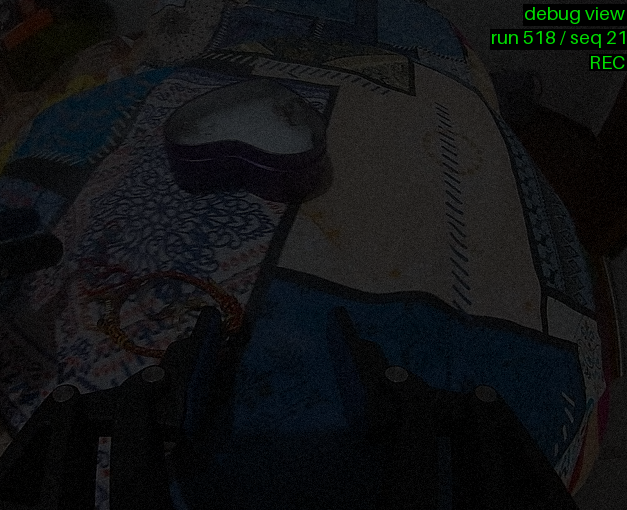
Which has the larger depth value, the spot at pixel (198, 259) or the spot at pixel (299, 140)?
The spot at pixel (299, 140).
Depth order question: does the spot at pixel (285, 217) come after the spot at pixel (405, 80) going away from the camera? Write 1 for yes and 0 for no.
0
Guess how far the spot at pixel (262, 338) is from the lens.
12.4 centimetres.
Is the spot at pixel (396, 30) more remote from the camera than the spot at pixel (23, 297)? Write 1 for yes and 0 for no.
1
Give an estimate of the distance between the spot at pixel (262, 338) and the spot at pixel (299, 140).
11.5 centimetres.
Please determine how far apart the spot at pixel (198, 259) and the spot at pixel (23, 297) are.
12.9 centimetres.
